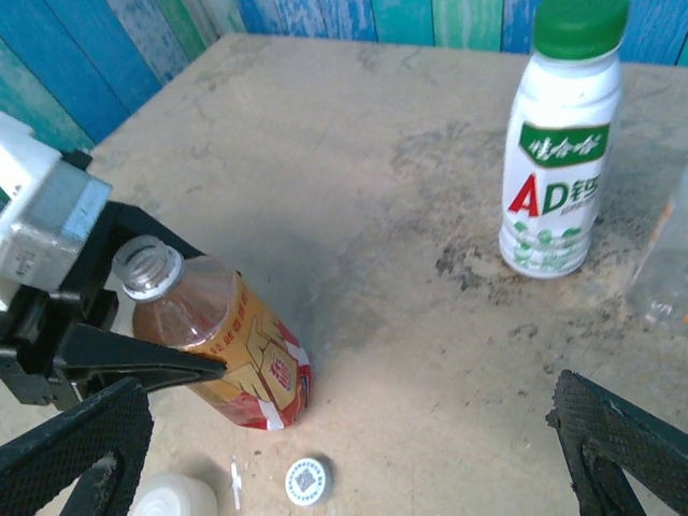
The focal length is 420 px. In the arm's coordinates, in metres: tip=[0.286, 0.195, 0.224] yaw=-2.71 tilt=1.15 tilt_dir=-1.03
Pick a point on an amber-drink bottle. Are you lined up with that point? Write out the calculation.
Amber-drink bottle: pixel (231, 343)
Spot straight below the gripper: (434, 511)
Offset right in the image ≈ -0.092 m
Offset up in the image ≈ 0.070 m
Image right, in the arm's axes = (cos(yaw), sin(yaw)) = (cos(-2.71), sin(-2.71)) = (-0.908, -0.418)
Image up, in the arm's axes = (-sin(yaw), cos(yaw)) = (0.418, -0.908)
Move = offset right × image right + offset up × image up = -0.092 × (-0.908, -0.418) + 0.070 × (0.418, -0.908) = (0.113, -0.025) m
New position = tip + move = (0.286, 0.195) + (0.113, -0.025) = (0.399, 0.170) m
Distance to move = √(0.113² + (-0.025)²) = 0.116 m
Lined up (within 0.02 m)? 0.116 ≥ 0.02, so no
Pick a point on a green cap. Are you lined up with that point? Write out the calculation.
Green cap: pixel (581, 24)
Spot straight below the gripper: (434, 511)
Offset right in the image ≈ 0.103 m
Offset up in the image ≈ 0.167 m
Image right, in the arm's axes = (cos(yaw), sin(yaw)) = (cos(-2.71), sin(-2.71)) = (-0.908, -0.418)
Image up, in the arm's axes = (-sin(yaw), cos(yaw)) = (0.418, -0.908)
Move = offset right × image right + offset up × image up = 0.103 × (-0.908, -0.418) + 0.167 × (0.418, -0.908) = (-0.024, -0.195) m
New position = tip + move = (0.286, 0.195) + (-0.024, -0.195) = (0.262, 0.000) m
Distance to move = √((-0.024)² + (-0.195)²) = 0.196 m
Lined up (within 0.02 m)? 0.196 ≥ 0.02, so no
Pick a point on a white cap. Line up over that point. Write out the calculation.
White cap: pixel (307, 481)
Spot straight below the gripper: (434, 511)
Offset right in the image ≈ -0.083 m
Offset up in the image ≈ 0.018 m
Image right, in the arm's axes = (cos(yaw), sin(yaw)) = (cos(-2.71), sin(-2.71)) = (-0.908, -0.418)
Image up, in the arm's axes = (-sin(yaw), cos(yaw)) = (0.418, -0.908)
Move = offset right × image right + offset up × image up = -0.083 × (-0.908, -0.418) + 0.018 × (0.418, -0.908) = (0.083, 0.018) m
New position = tip + move = (0.286, 0.195) + (0.083, 0.018) = (0.369, 0.213) m
Distance to move = √(0.083² + 0.018²) = 0.085 m
Already lined up (within 0.02 m)? 0.085 ≥ 0.02, so no
